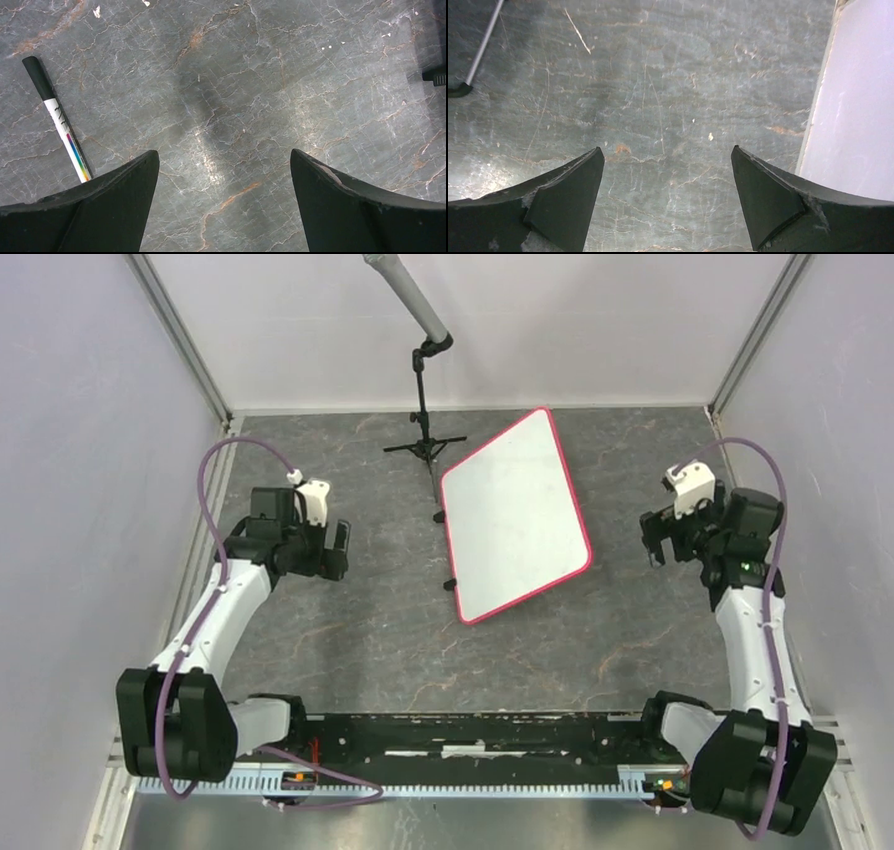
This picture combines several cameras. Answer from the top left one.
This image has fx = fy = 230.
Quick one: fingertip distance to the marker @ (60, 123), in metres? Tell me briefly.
0.184 m, roughly.
